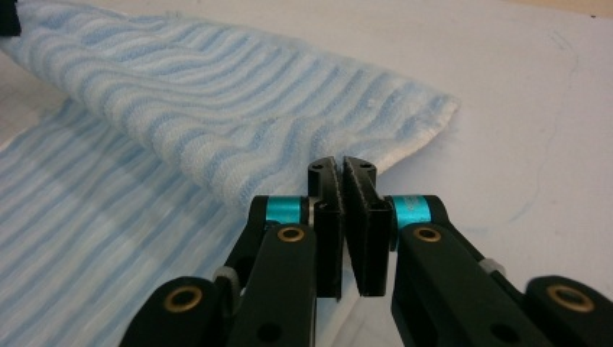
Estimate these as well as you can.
So how far away from us is the point at (433, 23) in this picture in inches? Number only.
Answer: 9.4
Estimate the real-world distance between the point at (229, 305) and the point at (155, 237). Report lengths in inches. Number only.
Answer: 4.9
Which one is more distant from the lens: the point at (519, 223) or the point at (474, 155)?
Answer: point at (474, 155)
What is the distance between the camera and the point at (42, 26) in inches? Number only.
Answer: 8.1
